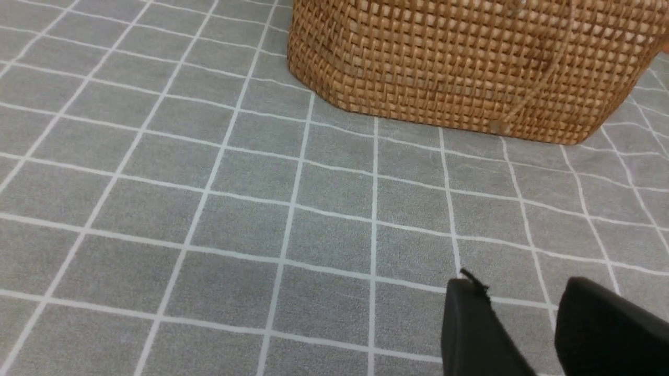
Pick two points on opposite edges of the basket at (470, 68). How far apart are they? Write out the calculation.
Actual size: about 24.3 cm
Edge pixels: (290, 72), (643, 72)
Apparent size = 643 - 290 = 353 px
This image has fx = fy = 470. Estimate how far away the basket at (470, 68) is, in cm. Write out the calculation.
Distance from the camera = focal length * actual size / apparent size = 470 * 24.3 / 353 = 32.4 cm
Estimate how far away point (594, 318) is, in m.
0.10
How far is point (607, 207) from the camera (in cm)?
31.9
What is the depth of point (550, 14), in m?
0.29
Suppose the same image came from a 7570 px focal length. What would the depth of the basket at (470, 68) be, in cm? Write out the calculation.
Distance from the camera = focal length * actual size / apparent size = 7570 * 24.3 / 353 = 521.1 cm
